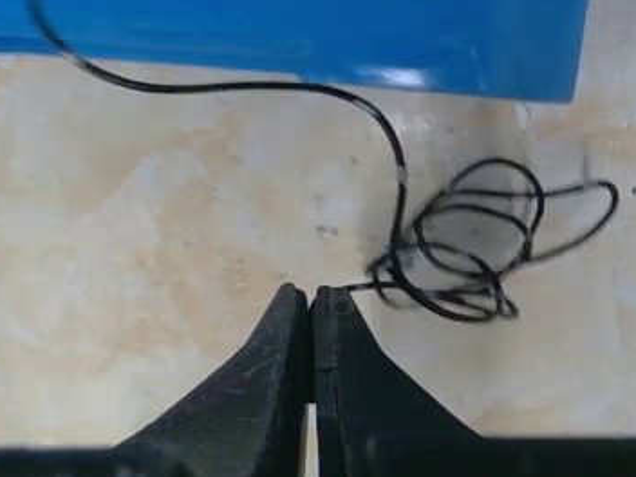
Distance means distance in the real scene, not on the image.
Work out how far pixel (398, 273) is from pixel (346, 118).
about 3.7cm
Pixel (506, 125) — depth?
about 16.6cm
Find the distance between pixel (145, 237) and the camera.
about 19.7cm
